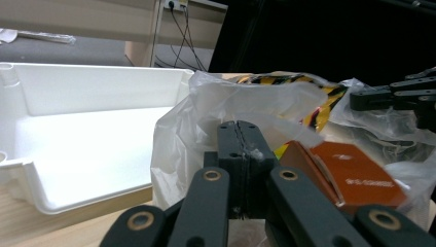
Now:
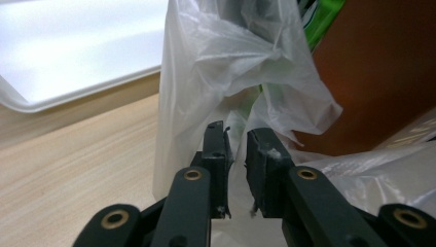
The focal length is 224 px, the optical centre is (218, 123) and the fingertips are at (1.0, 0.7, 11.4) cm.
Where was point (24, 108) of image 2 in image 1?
[48, 211]
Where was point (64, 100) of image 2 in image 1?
[77, 206]
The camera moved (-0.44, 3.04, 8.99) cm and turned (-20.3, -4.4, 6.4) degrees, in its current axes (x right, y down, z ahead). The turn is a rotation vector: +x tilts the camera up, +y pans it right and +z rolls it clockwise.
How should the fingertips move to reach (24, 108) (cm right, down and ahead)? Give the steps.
In image 1: (48, 211)
Lens distortion: small
With the camera's turn undone = (48, 211) rotated by (20.3, 4.4, -6.4) degrees = (91, 140)
Parallax in x = 91 − 24 = 67 px
Pixels from centre = 91 − 218 = -127 px
Depth = (focal length × move right − pixels from centre × move ahead) ÷ parallax = (224 × (-0.44) − (-127) × 8.99) ÷ 67 = (-98.56 − (-1141.73)) ÷ 67 = 1043.17 ÷ 67 = 15.6 cm
Right of the camera ≈ -13.7 cm
Down from the camera ≈ -1.1 cm
Offset = (right, down, depth) − fingertips = (-13.7, -1.1, 15.6) − (1.0, 0.7, 11.4) = (-14.7, -1.8, 4.2) cm
Would closing now pinch that exact spot? no
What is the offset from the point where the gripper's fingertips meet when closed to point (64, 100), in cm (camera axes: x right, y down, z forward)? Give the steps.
In image 1: (77, 206)
Lens distortion: small
With the camera's turn undone = (77, 206) rotated by (20.3, 4.4, -6.4) degrees = (114, 134)
Parallax in x = 114 − 64 = 50 px
Pixels from centre = 114 − 218 = -104 px
Depth = (focal length × move right − pixels from centre × move ahead) ÷ parallax = (224 × (-0.44) − (-104) × 8.99) ÷ 50 = (-98.56 − (-934.96)) ÷ 50 = 836.4 ÷ 50 = 16.7 cm
Right of the camera = (x − centre x) × depth ÷ focal length = (64 − 218) × 16.7 ÷ 224 = -11.5 cm
Down from the camera = (y − centre y) × depth ÷ focal length = (100 − 123) × 16.7 ÷ 224 = -1.7 cm
Offset = (right, down, depth) − fingertips = (-11.5, -1.7, 16.7) − (1.0, 0.7, 11.4) = (-12.5, -2.4, 5.3) cm
Would closing now pinch that exact spot? no
